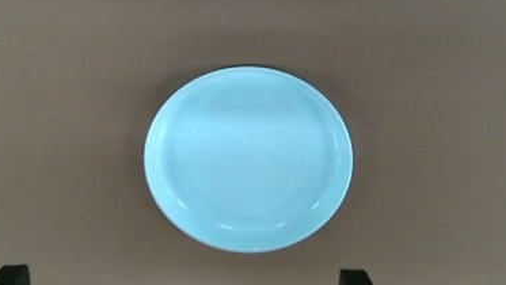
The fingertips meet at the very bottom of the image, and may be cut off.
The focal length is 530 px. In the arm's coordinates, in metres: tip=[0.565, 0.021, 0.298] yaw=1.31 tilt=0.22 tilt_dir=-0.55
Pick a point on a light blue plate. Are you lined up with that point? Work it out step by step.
Light blue plate: at (250, 158)
Going straight down, the gripper lands at: (230, 46)
Offset right in the image ≈ 0.017 m
Offset up in the image ≈ -0.104 m
Image right, in the arm's axes = (cos(yaw), sin(yaw)) = (cos(1.31), sin(1.31)) = (0.258, 0.966)
Image up, in the arm's axes = (-sin(yaw), cos(yaw)) = (-0.966, 0.258)
Move = offset right × image right + offset up × image up = 0.017 × (0.258, 0.966) + (-0.104) × (-0.966, 0.258) = (0.105, -0.010) m
New position = tip + move = (0.565, 0.021) + (0.105, -0.010) = (0.670, 0.011) m
Distance to move = √(0.105² + (-0.010)²) = 0.105 m
Lined up (within 0.02 m)? 0.105 ≥ 0.02, so no
